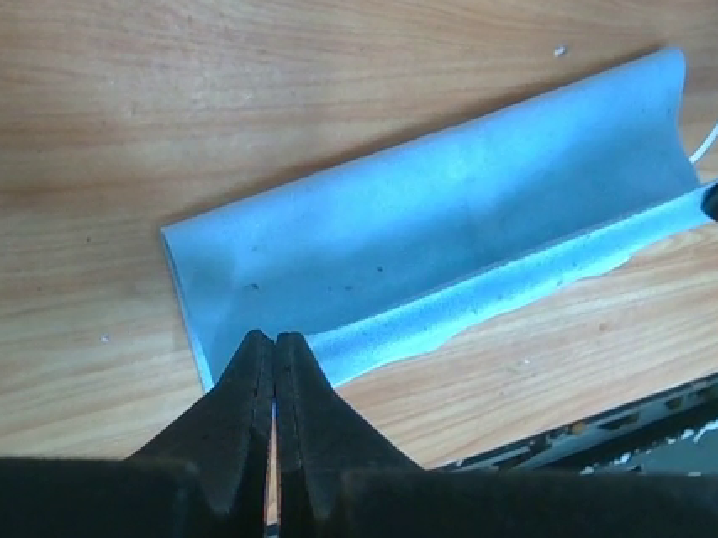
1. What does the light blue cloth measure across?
45 millimeters.
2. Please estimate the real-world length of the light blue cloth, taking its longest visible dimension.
131 millimeters.
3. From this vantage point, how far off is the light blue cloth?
170 millimeters.
